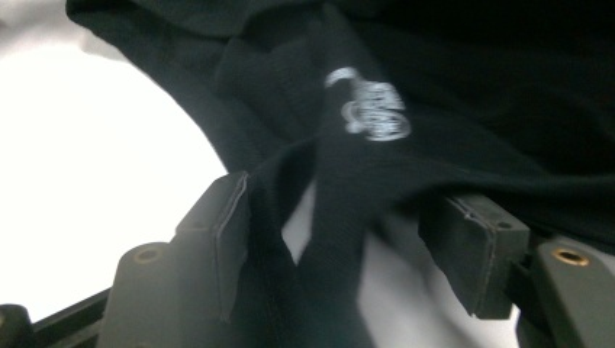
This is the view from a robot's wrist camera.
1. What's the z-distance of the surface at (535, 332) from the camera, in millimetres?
The surface at (535, 332) sits about 62 millimetres away.
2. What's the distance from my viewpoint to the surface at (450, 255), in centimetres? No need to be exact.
The surface at (450, 255) sits about 8 centimetres away.
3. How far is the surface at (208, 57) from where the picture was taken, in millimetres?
Looks like 196 millimetres.
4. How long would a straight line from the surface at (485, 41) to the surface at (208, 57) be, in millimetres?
roughly 158 millimetres
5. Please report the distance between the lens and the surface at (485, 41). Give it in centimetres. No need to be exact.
16 centimetres from the camera.
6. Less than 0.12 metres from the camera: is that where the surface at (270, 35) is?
nope
